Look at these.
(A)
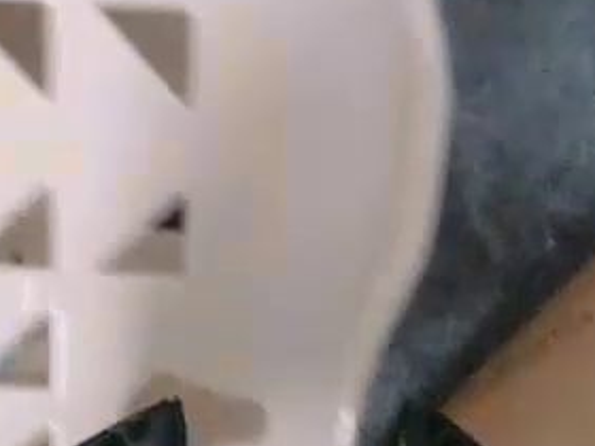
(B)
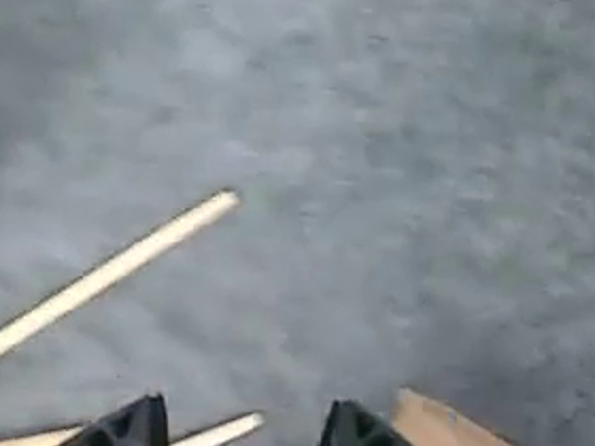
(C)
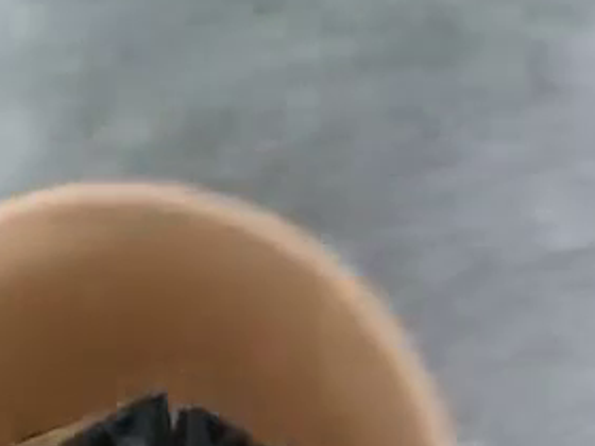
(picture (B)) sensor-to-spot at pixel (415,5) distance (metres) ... 0.300
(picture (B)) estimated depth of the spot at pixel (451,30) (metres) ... 0.300
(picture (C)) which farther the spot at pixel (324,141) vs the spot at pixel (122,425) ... spot at pixel (324,141)
